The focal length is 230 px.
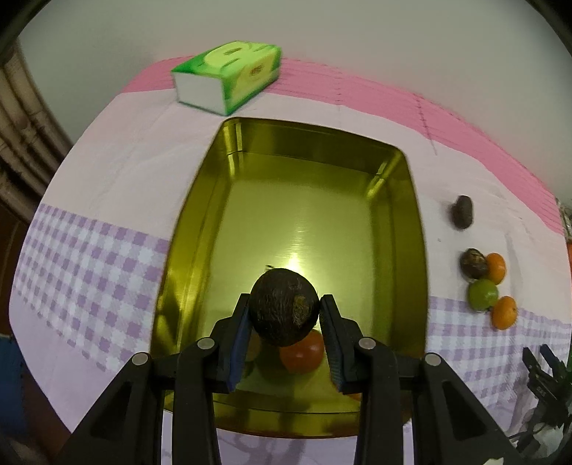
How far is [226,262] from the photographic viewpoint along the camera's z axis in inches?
6.93

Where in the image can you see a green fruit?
[481,294]

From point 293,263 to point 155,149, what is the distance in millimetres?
206

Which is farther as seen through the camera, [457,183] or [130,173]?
[457,183]

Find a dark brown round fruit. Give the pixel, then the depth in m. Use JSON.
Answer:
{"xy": [283, 305], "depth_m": 0.097}

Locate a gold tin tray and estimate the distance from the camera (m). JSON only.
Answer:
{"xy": [200, 228], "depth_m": 0.176}

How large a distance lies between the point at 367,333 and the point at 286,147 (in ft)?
0.603

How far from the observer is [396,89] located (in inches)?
12.98

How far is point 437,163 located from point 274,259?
26.1cm

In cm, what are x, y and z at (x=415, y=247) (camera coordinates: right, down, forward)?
(10.1, 1.1, 15.5)

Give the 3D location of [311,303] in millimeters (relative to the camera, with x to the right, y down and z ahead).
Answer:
(12, 34, 104)

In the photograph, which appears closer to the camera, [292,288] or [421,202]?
[292,288]

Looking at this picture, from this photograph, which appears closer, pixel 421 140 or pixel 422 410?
pixel 422 410

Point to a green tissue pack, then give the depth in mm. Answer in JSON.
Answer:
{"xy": [229, 75], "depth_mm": 206}

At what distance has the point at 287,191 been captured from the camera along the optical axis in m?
0.208

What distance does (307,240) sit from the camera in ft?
0.624

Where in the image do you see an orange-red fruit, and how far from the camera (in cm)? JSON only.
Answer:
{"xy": [303, 351], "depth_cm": 13.0}

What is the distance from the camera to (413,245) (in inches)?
6.26

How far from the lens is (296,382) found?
0.470 feet

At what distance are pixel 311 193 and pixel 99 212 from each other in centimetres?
22.8

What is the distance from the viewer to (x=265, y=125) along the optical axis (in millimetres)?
190

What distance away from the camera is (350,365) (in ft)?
0.220
